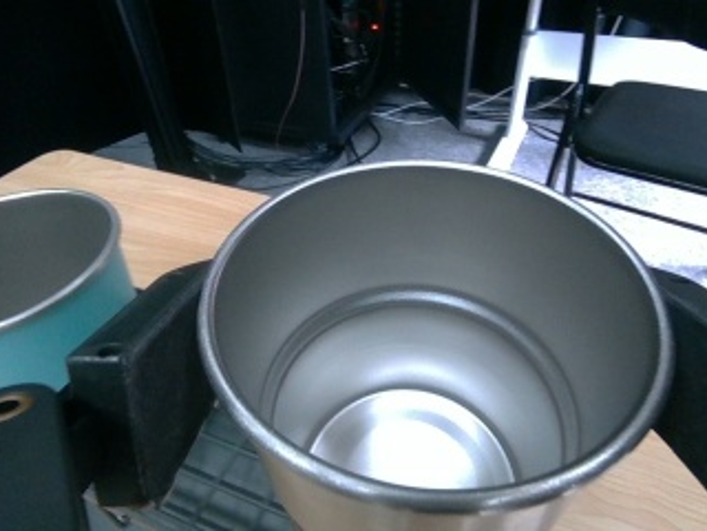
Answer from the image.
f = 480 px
[request] How far is the steel cup @ x=431, y=366 from where the picture was taken in cm?
[reply] Its depth is about 13.1 centimetres.
[request] The teal cup @ x=12, y=293 and the spot at x=381, y=149: how much farther off is the second one in cm?
[reply] 158.3 centimetres.
[request] I want to know how far the spot at x=361, y=67 is from the camera. Give it in cm.
[reply] About 188.4 centimetres from the camera.
[request] Depth check: which is nearer the camera, the spot at x=303, y=51 or the spot at x=493, y=297?
[reply] It looks like the spot at x=493, y=297 is nearer.
[request] I want to know how far the spot at x=184, y=366 is from the camera. Give it in cm.
[reply] Roughly 7.6 centimetres from the viewpoint.
[request] Compare the spot at x=387, y=297 with the spot at x=597, y=326: which one is closer to the camera?
[reply] The spot at x=597, y=326 is nearer the lens.
[request] I want to know how far the spot at x=303, y=51 is from the teal cup @ x=12, y=293. Give it in cm.
[reply] It comes to 144.0 centimetres.
[request] How far apart, point to point, are the spot at x=597, y=326 and the steel cup @ x=431, y=366 in cm?
[reply] Roughly 5.0 centimetres in a straight line.
